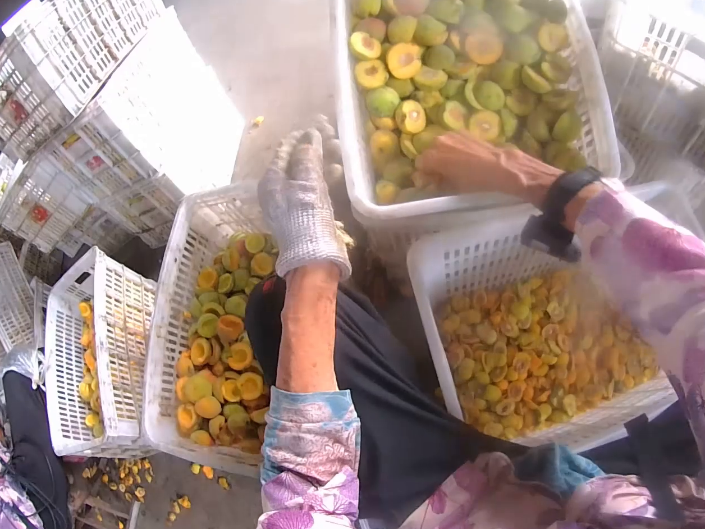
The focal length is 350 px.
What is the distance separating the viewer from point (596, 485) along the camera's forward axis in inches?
8.91

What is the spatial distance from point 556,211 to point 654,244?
4.32 inches

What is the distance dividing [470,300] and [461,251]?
19.2cm

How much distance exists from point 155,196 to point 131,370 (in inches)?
17.52

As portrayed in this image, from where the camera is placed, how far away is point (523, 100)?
421 mm

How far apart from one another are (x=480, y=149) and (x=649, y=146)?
1.385 feet

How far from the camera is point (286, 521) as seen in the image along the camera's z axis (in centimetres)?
21.8

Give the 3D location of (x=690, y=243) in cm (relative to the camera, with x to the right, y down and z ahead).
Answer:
(24.7, -1.9, 16.4)

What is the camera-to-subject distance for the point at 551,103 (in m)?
0.396

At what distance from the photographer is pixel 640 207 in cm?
21.8

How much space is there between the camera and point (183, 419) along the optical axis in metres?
0.553

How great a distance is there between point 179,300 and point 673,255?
758 millimetres

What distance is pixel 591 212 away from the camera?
0.815 ft

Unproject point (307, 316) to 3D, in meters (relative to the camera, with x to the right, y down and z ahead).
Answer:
(-0.035, 0.039, 0.261)

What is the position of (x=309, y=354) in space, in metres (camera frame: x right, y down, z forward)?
(-0.035, 0.069, 0.263)

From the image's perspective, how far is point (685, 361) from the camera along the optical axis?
14.5 centimetres

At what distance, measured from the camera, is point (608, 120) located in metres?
0.324

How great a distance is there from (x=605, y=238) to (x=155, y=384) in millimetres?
720
